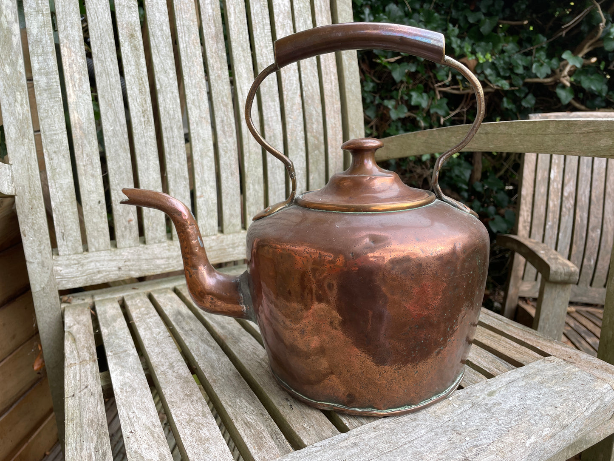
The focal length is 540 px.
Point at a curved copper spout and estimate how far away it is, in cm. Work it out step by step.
Position in the image: (197, 260)
Opposite edges: (140, 189), (248, 319)
Apparent size = sqrt((248 - 140)^2 + (319 - 189)^2) = 169 px
True size ≈ 14.3 cm
Distance from the camera = focal length * true size / apparent size = 540 * 14.3 / 169 = 45.7 cm
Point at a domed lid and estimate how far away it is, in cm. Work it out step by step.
Position in the image: (365, 186)
Opposite edges: (297, 197), (432, 193)
Apparent size = sqrt((432 - 297)^2 + (197 - 193)^2) = 135 px
True size ≈ 10.5 cm
Distance from the camera = focal length * true size / apparent size = 540 * 10.5 / 135 = 42.0 cm
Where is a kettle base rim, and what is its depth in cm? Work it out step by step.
Position in the image: (369, 411)
Opposite edges: (277, 381), (452, 392)
Apparent size = sqrt((452 - 277)^2 + (392 - 381)^2) = 175 px
True size ≈ 13.5 cm
Distance from the camera = focal length * true size / apparent size = 540 * 13.5 / 175 = 41.7 cm
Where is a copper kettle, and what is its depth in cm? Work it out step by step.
Position in the image: (352, 262)
Opposite edges: (331, 26), (368, 413)
Apparent size = sqrt((368 - 331)^2 + (413 - 26)^2) = 389 px
True size ≈ 28.5 cm
Distance from the camera = focal length * true size / apparent size = 540 * 28.5 / 389 = 39.6 cm
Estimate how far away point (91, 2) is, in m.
0.603
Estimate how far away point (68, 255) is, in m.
0.626
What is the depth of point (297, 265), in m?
0.380
